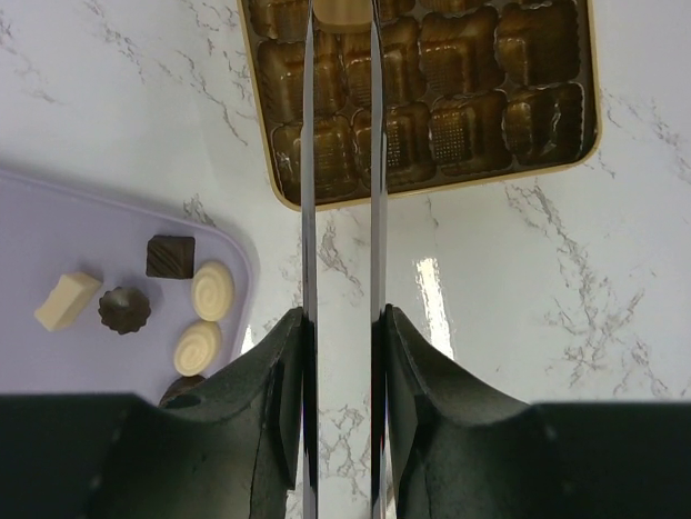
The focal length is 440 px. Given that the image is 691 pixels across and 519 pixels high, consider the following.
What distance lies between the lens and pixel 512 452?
41mm

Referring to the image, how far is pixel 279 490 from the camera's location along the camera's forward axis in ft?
0.277

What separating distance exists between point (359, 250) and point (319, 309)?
0.048 meters

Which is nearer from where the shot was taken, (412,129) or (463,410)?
(463,410)

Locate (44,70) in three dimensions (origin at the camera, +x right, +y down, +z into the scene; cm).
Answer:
(-18.5, -11.6, 26.8)

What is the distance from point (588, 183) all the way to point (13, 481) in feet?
1.091

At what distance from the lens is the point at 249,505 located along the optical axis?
0.221ft

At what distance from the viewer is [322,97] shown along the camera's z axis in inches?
10.54

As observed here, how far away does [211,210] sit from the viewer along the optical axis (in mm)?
283

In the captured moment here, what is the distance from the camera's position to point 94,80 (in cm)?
27.0

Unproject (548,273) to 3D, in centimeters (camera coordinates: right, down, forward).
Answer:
(14.1, 1.0, 30.1)

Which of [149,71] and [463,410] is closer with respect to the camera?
[463,410]

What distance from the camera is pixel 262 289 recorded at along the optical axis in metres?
0.292

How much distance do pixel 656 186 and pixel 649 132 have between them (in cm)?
3.7

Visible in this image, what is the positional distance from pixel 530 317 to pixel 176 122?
271 mm

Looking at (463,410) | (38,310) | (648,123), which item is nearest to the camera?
(463,410)

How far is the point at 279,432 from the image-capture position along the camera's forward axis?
0.277 feet

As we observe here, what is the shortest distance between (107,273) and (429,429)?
27.4 cm

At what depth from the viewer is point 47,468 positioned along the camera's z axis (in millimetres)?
31

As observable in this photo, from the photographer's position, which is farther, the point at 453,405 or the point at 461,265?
the point at 461,265

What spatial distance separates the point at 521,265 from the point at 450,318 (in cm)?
6.1

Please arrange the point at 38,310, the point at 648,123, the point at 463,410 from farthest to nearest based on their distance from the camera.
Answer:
the point at 648,123 > the point at 38,310 > the point at 463,410

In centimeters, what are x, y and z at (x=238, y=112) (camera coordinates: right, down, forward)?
(-6.8, -9.3, 27.7)
